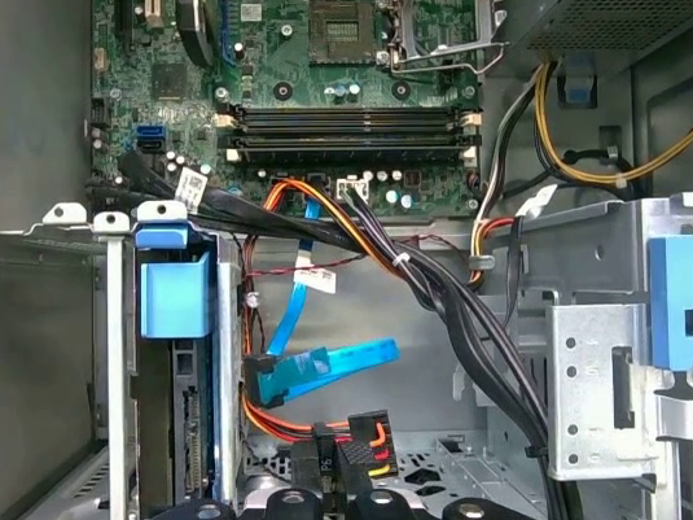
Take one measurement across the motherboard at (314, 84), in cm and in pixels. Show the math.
Real size ≈ 24.1 cm
Endpoints: (93, 84), (477, 84)
Size in pixels = 477 − 93 = 384 px
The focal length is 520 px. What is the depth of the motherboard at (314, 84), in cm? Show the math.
Distance = focal length × real size / size in pixels = 520 × 24.1 / 384 = 32.6 cm
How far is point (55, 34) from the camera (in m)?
0.266
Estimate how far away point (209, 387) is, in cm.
19.5
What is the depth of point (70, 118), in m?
0.285
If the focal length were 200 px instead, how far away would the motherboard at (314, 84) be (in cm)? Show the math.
Distance = focal length × real size / size in pixels = 200 × 24.1 / 384 = 12.6 cm
